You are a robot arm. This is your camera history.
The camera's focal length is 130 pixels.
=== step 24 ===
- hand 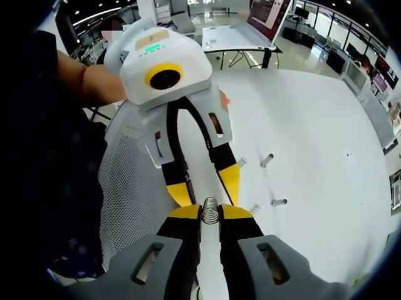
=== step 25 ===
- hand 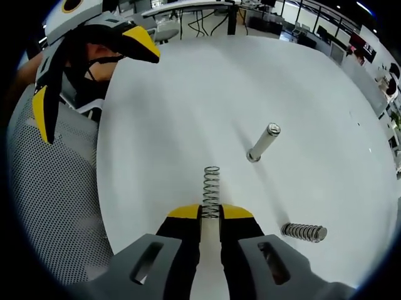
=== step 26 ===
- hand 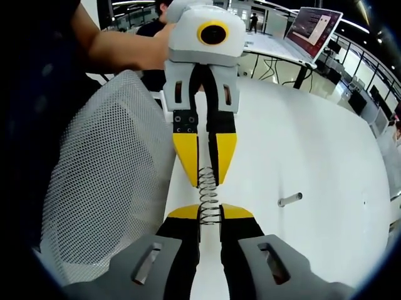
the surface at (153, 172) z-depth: 8.9 in.
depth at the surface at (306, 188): 8.3 in.
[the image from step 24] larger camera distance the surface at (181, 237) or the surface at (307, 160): The surface at (307, 160).
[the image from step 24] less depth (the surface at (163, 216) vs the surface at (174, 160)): The surface at (174, 160).
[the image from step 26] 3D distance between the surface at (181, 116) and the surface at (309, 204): 11.2 in.
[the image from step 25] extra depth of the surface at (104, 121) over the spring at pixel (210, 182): 1.7 in.
